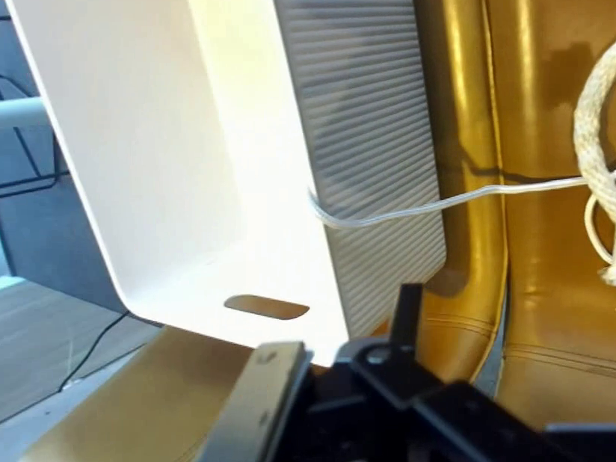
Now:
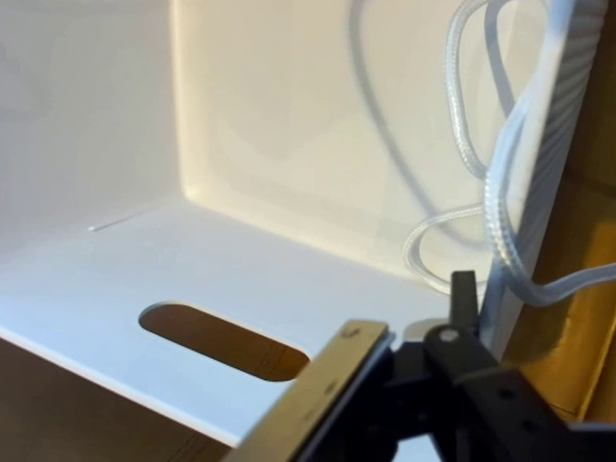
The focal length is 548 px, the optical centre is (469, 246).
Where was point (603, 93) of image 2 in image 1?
[440, 115]
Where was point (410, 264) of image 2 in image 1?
hidden
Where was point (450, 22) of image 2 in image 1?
hidden
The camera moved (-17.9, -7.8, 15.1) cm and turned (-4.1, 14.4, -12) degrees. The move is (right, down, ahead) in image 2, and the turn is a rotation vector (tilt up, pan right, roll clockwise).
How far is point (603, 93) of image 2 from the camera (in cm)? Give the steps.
Match in image 1: (440, 115)
Lens distortion: small
Without the rotation = (440, 115) rotated by (4.1, -14.4, 12) degrees = (331, 48)
Disparity in x = 331 - 603 = -272 px
Pixels from centre = 331 - 469 = -138 px
Depth = (focal length × move right - pixels from centre × move ahead) / disparity = (548 × (-17.9) - (-138) × 15.1) / (-272) = (-9809.2 - (-2083.8)) / (-272) = -7725.4 / (-272) = 28.4 cm
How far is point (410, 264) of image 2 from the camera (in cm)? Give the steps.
Match in image 1: hidden, so can't triangulate
Depth by eye ≈ 35.5 cm
